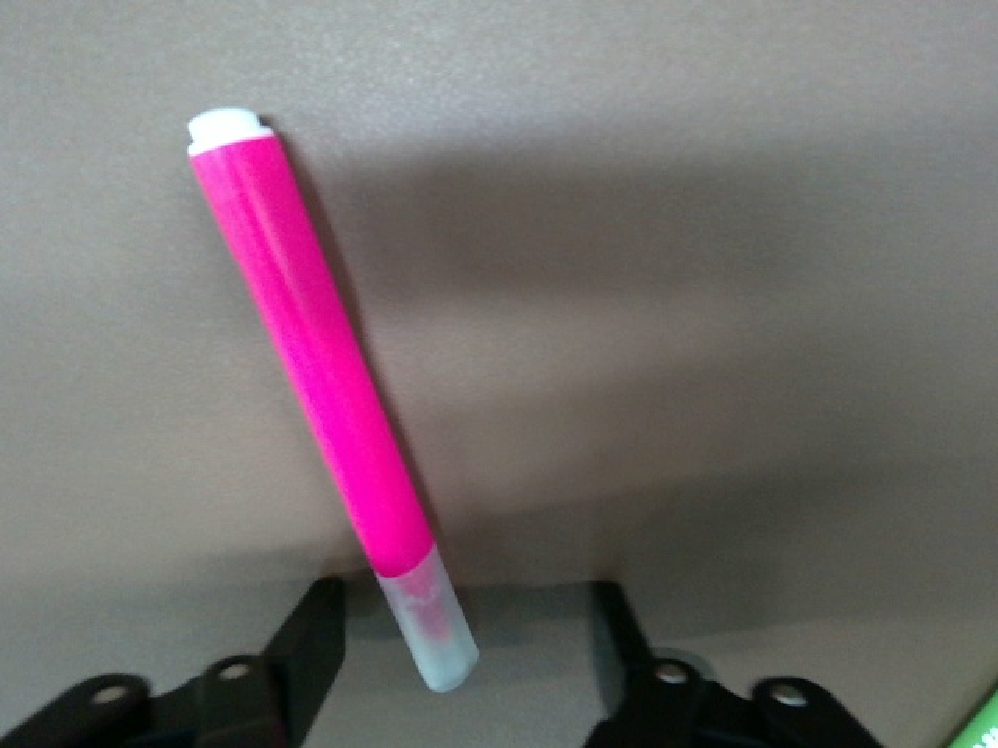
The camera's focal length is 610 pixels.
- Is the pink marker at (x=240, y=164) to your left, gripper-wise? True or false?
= True.
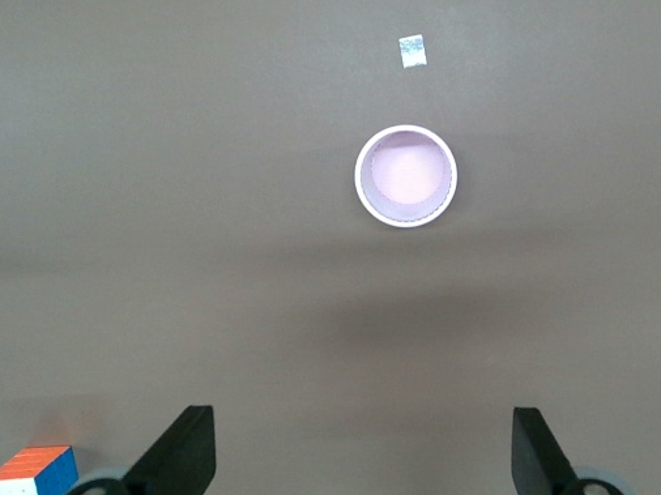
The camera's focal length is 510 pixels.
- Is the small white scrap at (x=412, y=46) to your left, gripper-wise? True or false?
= False.
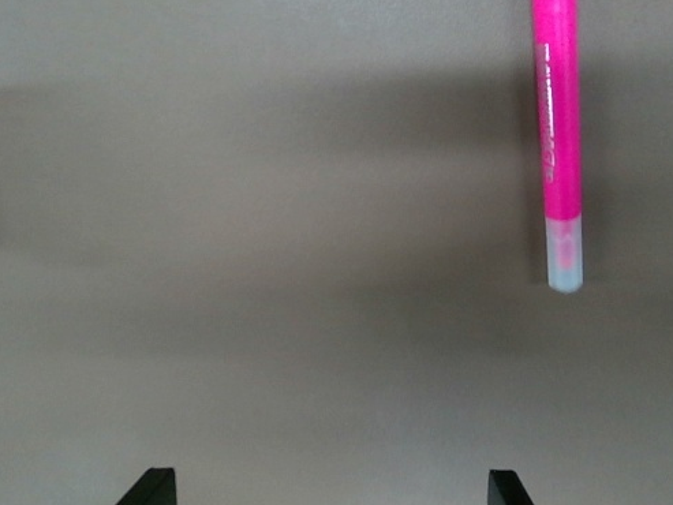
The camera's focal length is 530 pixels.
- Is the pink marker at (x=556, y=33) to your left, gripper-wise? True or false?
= False.
